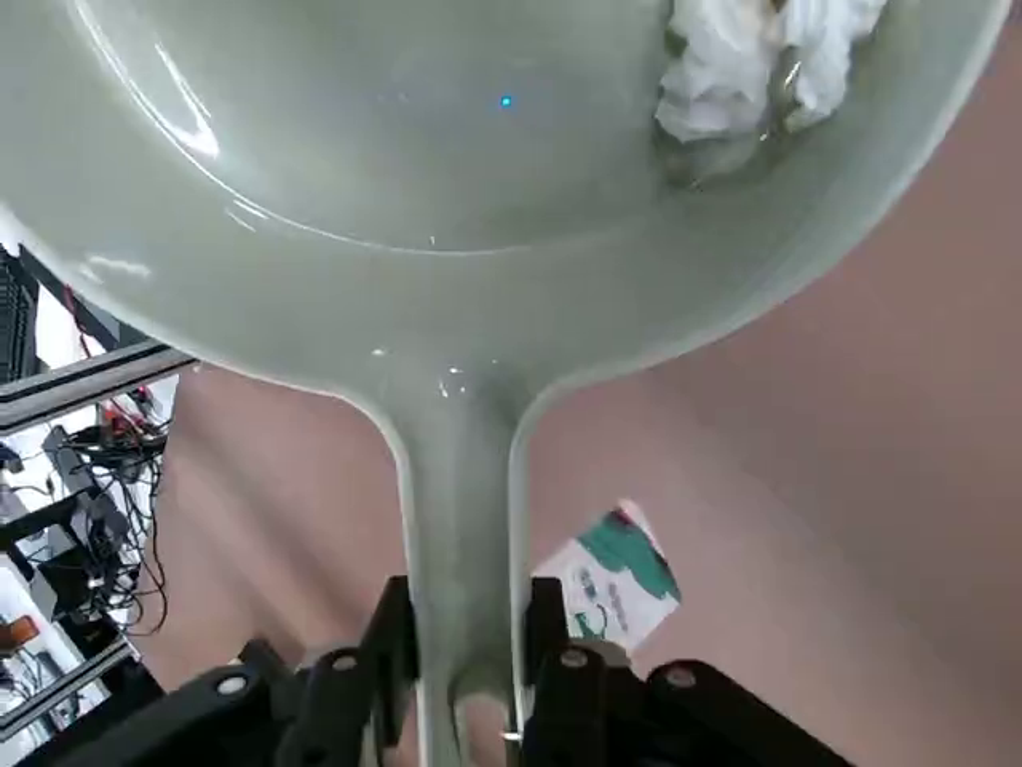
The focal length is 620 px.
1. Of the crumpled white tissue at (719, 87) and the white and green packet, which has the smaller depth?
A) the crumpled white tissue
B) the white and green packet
A) the crumpled white tissue
